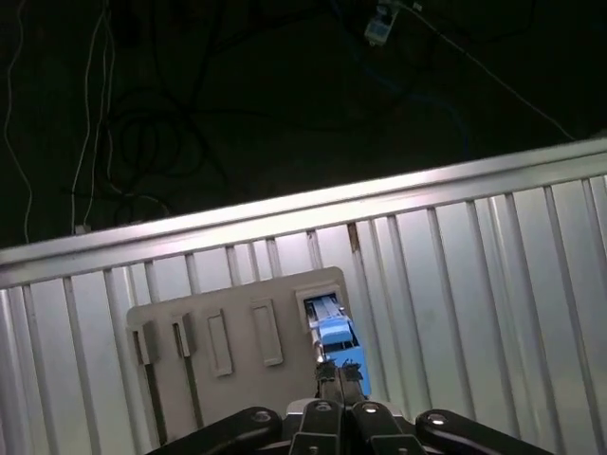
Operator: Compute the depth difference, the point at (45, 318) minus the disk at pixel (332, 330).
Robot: around 150 mm
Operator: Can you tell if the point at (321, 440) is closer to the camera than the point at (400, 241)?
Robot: yep
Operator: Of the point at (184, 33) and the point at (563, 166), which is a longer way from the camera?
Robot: the point at (184, 33)
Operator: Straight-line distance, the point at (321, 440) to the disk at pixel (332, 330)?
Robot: around 111 mm
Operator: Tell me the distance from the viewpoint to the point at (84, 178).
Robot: around 1202 mm
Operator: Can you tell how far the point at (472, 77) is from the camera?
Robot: around 1194 mm
